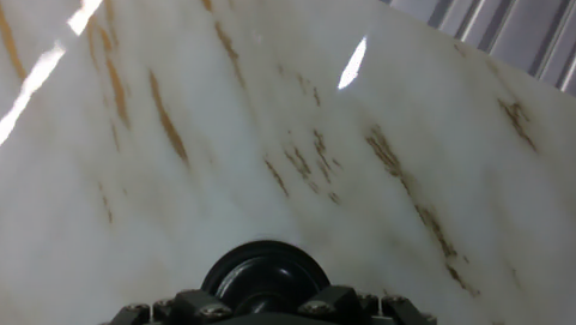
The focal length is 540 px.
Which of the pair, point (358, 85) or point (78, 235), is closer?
point (78, 235)

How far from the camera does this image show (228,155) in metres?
0.371

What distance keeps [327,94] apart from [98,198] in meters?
0.172

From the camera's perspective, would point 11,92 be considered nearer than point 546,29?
Yes

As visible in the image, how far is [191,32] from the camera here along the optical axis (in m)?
0.382

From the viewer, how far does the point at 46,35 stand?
37.5 cm

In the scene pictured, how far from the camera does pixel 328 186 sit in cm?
37.2

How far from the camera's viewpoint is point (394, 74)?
0.386 meters

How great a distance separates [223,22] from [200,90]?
0.174ft

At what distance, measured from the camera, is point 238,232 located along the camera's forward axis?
364 millimetres

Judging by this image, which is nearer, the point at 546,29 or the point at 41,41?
the point at 41,41

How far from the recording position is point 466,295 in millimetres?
366

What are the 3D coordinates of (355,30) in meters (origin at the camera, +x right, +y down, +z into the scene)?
(0.048, -0.095, 0.389)

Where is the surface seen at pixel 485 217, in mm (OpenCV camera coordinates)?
(135, 37, 375)

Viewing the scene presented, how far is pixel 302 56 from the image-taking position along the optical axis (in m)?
0.384

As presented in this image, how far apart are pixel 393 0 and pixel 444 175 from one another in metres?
0.133

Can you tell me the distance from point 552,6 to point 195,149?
0.924ft
